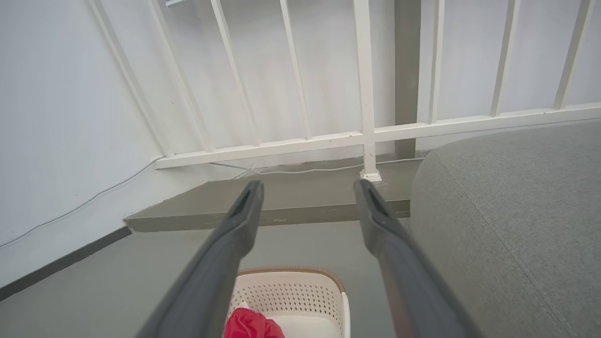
How far is the spot at pixel column 293, row 79 away from the spot at pixel column 160, row 109 (metres)? No need to be exact.
Answer: Around 0.54 meters
How far away from the viewer does the spot at pixel column 453, row 235 sit (metres)? No need to be exact.
Answer: Around 0.34 meters
camera to the spot at pixel column 269, row 293 longer than camera to the spot at pixel column 160, row 109?
Answer: No
How far is the spot at pixel column 293, row 79 from where the picture was taken (metres)? No need to be exact.
Answer: Around 0.95 meters
